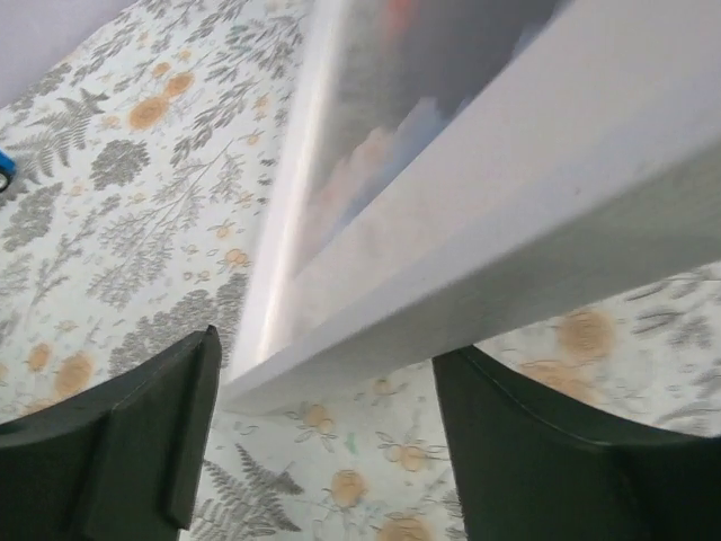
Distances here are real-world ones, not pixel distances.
1. How far is the point at x=50, y=395 to the point at x=626, y=296? A rough figure will do. Write numbers in words.
Thirty-seven centimetres
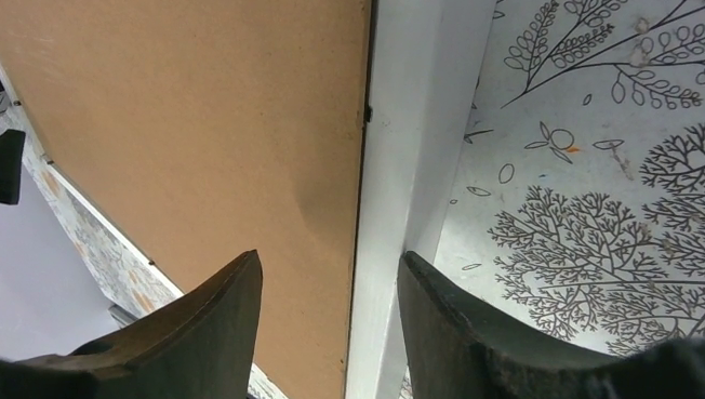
2. How far is the point at x=486, y=247 to the point at x=612, y=26? A rough figure will do. Write numbers in words.
Eight centimetres
